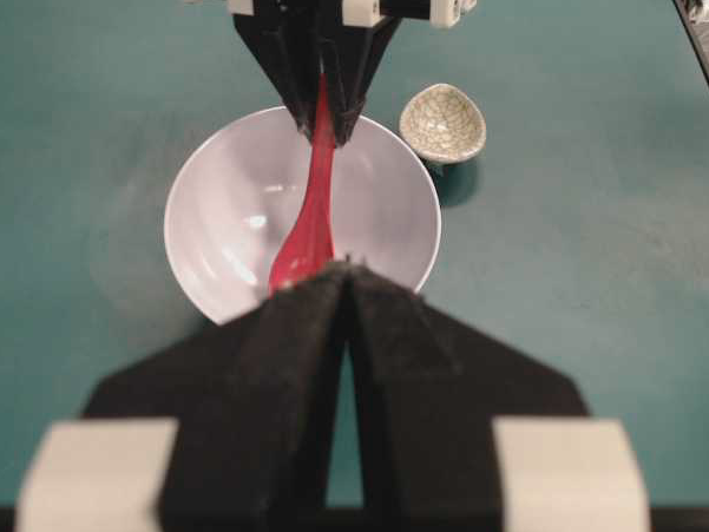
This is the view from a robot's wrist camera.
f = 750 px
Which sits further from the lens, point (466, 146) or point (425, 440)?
point (466, 146)
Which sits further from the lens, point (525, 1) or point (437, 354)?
point (525, 1)
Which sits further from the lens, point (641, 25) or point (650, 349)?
point (641, 25)
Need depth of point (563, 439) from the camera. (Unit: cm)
6.1
